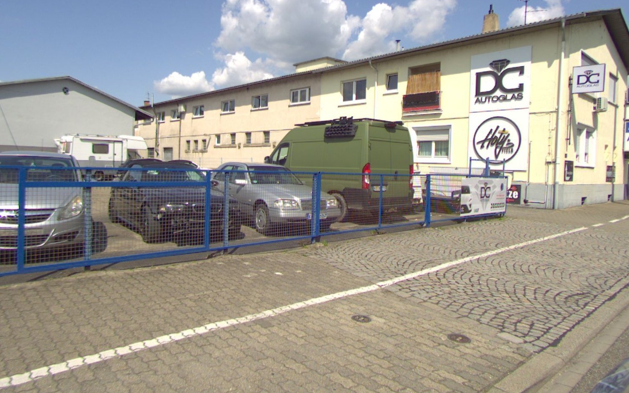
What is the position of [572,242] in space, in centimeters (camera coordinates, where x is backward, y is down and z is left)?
(-943, 89, -528)

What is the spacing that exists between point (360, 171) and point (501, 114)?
43.2ft

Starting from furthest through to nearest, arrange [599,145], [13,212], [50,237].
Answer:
[599,145] → [50,237] → [13,212]

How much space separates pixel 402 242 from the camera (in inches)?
326

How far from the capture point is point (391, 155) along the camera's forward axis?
1091 centimetres

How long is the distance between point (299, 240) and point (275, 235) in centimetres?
66

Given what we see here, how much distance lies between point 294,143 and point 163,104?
3350cm

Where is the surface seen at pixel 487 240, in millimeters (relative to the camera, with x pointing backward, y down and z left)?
(-8903, 841, -3400)

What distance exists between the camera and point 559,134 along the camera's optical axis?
1785 centimetres

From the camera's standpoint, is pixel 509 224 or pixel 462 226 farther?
pixel 509 224

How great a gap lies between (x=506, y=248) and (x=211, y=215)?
540 cm

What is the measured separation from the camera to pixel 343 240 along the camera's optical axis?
27.1 feet

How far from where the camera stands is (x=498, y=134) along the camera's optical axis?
63.5 feet

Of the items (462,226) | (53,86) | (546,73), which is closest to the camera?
(462,226)

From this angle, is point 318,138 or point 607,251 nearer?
point 607,251

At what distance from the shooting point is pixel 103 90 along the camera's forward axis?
102 ft

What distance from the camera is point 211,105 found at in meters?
35.2

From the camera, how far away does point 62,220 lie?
534 cm

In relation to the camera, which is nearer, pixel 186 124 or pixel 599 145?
pixel 599 145

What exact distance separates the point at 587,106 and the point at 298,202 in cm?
1667

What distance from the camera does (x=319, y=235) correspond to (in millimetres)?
8091

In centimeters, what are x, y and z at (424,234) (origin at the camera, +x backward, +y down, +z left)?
(-941, 77, -233)

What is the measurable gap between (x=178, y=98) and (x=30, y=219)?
35.0m
